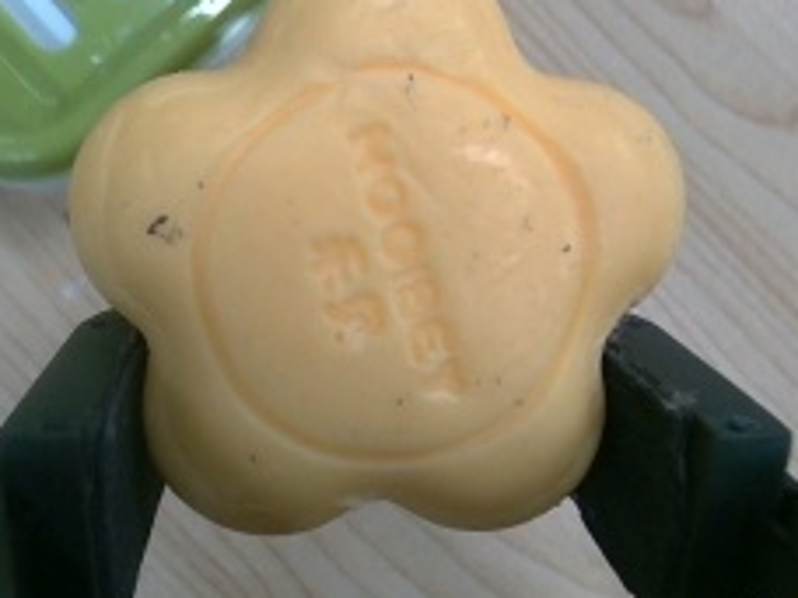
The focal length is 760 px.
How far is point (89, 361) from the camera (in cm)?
7.8
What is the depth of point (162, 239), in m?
0.07
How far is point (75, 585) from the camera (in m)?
0.07
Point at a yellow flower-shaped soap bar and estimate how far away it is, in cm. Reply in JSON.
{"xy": [372, 250], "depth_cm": 6.6}
